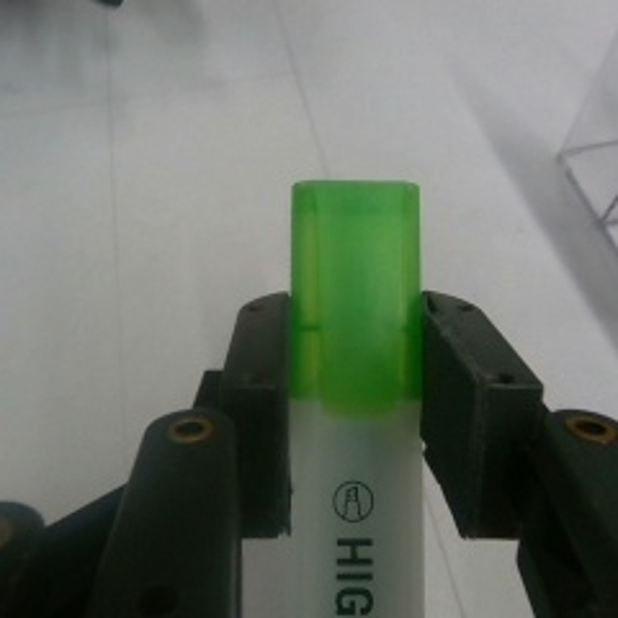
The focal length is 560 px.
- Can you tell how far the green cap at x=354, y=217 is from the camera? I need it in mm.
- Around 91 mm.
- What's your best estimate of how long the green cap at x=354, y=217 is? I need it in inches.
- Around 1.4 in.
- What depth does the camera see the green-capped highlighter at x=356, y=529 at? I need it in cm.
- Around 8.4 cm.
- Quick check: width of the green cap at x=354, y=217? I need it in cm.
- Around 2.1 cm.
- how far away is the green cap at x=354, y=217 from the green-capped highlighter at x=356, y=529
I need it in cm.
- Around 4.9 cm.
